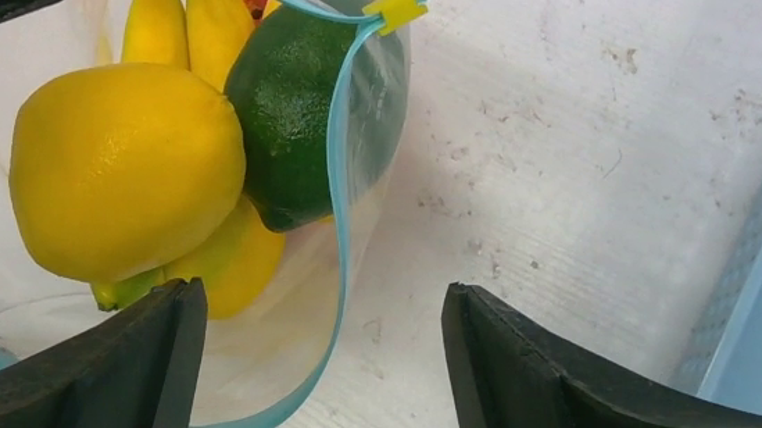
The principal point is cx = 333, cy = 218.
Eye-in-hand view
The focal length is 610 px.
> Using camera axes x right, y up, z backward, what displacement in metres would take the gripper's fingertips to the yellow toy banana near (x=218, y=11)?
[-0.051, 0.115, -0.131]
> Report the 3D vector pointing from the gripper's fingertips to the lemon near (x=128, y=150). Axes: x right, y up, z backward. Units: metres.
[-0.053, 0.037, -0.014]
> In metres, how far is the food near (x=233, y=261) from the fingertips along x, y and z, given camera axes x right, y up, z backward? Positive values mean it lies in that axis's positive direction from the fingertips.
[-0.036, 0.002, -0.082]
